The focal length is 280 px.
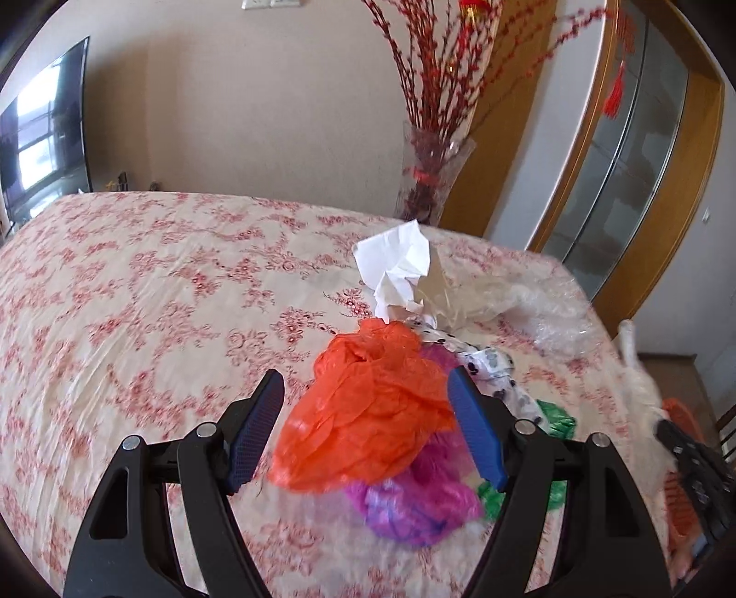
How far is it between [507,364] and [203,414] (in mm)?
217

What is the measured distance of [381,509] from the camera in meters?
0.114

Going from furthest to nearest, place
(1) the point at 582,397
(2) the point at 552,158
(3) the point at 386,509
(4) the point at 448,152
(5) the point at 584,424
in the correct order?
(2) the point at 552,158 → (4) the point at 448,152 → (1) the point at 582,397 → (5) the point at 584,424 → (3) the point at 386,509

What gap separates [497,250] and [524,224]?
22.23 inches

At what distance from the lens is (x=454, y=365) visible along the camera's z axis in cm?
20.0

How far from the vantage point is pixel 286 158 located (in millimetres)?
732

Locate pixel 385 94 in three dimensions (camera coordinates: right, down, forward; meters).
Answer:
(0.048, -0.536, 0.604)

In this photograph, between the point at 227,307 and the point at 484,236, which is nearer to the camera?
the point at 227,307

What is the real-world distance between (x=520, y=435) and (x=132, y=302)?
0.313 meters

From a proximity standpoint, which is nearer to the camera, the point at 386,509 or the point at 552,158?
the point at 386,509

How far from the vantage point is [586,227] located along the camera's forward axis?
3.662 feet

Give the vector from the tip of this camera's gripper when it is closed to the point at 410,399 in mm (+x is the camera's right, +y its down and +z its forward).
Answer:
(23, 17, 8)

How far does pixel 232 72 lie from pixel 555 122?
95.3 cm

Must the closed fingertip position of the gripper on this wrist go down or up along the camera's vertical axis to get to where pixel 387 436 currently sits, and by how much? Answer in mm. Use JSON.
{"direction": "down", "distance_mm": 27}

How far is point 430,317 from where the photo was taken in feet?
0.781

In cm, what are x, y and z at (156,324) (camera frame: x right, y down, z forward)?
(-18.8, 2.3, 20.1)

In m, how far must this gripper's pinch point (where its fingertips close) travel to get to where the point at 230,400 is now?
0.111

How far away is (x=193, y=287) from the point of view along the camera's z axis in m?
0.242

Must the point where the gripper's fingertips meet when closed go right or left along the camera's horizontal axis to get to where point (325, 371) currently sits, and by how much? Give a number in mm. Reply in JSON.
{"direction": "left", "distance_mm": 23}

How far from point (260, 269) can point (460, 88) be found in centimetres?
40.8

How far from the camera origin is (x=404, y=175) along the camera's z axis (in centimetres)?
48.1

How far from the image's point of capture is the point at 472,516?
110 millimetres

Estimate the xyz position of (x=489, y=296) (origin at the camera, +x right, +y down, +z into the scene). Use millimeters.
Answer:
(125, -3, 272)

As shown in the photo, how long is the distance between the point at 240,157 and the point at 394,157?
462 mm

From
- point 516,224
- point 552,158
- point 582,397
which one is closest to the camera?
point 582,397

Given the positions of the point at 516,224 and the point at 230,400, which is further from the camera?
the point at 516,224

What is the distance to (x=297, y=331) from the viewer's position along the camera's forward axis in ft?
0.764
